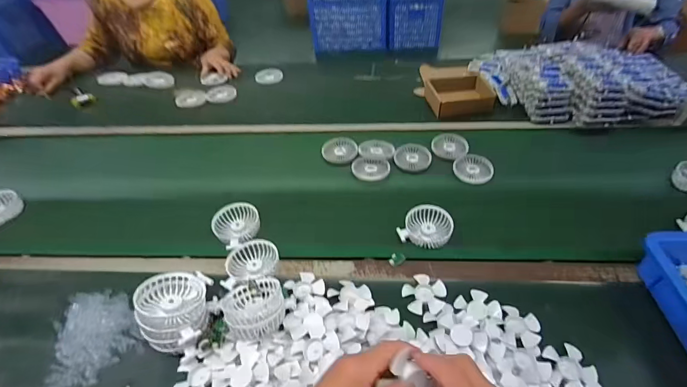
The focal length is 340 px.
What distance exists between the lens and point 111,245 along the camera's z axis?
81.1 centimetres

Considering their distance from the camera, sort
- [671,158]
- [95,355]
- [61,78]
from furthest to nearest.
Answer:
1. [61,78]
2. [671,158]
3. [95,355]

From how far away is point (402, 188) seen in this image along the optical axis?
87.5cm

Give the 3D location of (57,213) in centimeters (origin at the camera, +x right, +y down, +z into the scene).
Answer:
(-63.9, 4.5, 81.0)

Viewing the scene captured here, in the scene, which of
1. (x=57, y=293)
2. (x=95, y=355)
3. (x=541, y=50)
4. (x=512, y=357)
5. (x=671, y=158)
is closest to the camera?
(x=512, y=357)

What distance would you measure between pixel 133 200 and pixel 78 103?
47.2cm

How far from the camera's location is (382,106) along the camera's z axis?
972 millimetres

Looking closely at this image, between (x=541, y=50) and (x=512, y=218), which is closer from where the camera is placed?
(x=512, y=218)

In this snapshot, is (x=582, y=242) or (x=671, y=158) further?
(x=671, y=158)

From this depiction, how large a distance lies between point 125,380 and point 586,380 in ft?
2.182

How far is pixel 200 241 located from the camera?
35.02 inches

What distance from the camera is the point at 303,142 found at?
0.950 m

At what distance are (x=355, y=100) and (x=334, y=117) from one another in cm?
8.0

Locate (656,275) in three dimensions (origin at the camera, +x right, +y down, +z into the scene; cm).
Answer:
(49.6, 12.9, 51.3)

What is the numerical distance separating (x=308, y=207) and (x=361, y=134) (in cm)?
25.6

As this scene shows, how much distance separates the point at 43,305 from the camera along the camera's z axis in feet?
2.016

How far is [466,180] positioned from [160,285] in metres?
0.624

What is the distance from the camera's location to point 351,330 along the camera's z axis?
51.4 cm

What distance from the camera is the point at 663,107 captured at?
32.02 inches

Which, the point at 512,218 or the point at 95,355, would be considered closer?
the point at 95,355

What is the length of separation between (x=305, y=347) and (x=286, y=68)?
3.092 feet

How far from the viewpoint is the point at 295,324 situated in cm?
53.9

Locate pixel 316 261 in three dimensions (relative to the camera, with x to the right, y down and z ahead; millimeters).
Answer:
(-48, 128, 647)
